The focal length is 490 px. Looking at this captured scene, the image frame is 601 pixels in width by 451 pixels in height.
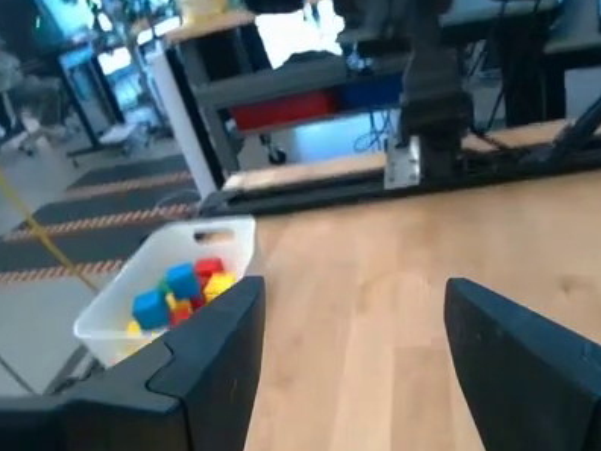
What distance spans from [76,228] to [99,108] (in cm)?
189.5

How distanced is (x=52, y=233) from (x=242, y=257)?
3339 millimetres

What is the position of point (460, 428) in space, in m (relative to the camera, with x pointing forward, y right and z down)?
(0.367, 0.121, 0.153)

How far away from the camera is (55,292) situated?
2738 mm

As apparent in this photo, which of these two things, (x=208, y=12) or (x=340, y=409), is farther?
(x=208, y=12)

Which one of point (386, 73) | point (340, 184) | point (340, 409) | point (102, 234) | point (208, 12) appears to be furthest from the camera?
point (102, 234)

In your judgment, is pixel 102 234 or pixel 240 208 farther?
pixel 102 234

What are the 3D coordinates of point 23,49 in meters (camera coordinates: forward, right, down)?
(4.584, -2.568, -1.635)

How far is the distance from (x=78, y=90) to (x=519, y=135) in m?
4.83

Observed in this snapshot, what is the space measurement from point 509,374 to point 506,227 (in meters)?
0.53

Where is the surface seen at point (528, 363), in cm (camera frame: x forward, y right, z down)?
(7.2, 3.4, 2.0)

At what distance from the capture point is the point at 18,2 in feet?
14.47

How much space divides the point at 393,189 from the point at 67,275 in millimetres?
2656

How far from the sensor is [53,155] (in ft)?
17.31

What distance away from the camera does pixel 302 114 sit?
97.51 inches

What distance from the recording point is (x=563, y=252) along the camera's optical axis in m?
0.50

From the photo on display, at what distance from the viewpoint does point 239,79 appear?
2464 mm

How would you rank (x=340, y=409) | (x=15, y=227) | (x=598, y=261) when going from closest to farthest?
(x=340, y=409) < (x=598, y=261) < (x=15, y=227)

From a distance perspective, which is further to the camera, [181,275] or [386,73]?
[386,73]

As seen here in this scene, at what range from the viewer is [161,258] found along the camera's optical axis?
0.60 metres

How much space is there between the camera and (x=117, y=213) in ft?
11.50

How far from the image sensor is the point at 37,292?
9.176ft

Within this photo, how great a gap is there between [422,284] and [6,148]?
18.390 feet
